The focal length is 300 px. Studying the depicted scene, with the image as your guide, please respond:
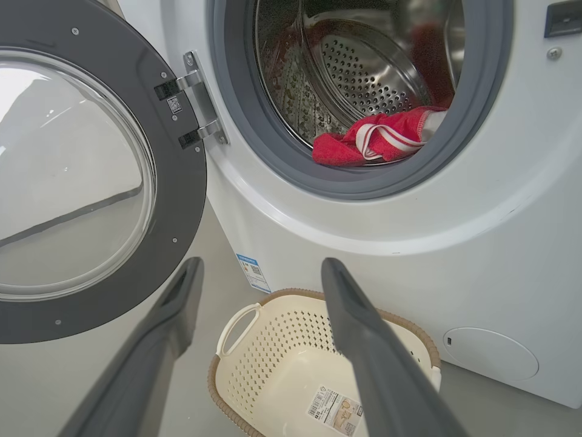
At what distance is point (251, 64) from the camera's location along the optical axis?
0.407m

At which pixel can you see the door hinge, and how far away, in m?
[205, 101], 0.419 m

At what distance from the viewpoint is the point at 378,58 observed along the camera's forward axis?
0.578m

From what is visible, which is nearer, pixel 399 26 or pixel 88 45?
pixel 88 45

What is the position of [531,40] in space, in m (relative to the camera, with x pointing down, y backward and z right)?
(-0.122, -0.218, 0.165)

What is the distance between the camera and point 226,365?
0.435 meters

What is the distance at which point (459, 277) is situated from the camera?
354 millimetres

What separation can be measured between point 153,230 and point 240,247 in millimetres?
227

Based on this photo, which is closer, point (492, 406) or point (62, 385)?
point (492, 406)

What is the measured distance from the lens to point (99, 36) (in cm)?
31.1

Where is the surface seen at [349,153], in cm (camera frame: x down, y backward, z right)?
(-8.7, -41.4, 7.6)

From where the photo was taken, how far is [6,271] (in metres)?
0.306

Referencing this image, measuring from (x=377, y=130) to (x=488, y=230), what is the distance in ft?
0.544

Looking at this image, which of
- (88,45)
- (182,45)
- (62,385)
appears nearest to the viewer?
(88,45)

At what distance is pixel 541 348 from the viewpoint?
1.140 ft

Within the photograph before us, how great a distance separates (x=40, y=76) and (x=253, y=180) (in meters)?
0.299

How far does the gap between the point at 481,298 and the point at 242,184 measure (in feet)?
1.135

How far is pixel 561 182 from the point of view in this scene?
0.245m
